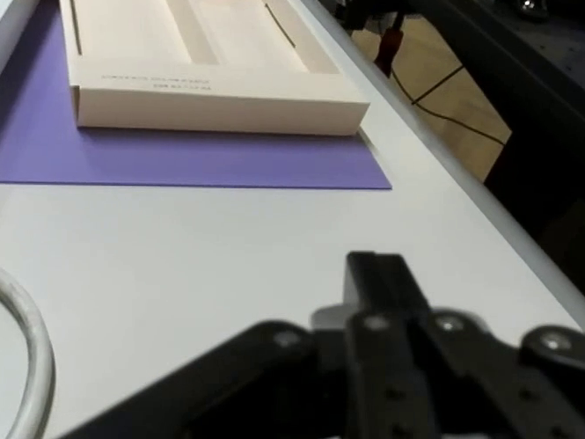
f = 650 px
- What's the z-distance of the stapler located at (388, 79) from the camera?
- This photo doesn't show any stapler.
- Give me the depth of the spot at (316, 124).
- 16.2 inches
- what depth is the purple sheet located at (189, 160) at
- 14.3 inches
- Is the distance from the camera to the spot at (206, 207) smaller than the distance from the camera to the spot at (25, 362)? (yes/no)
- no
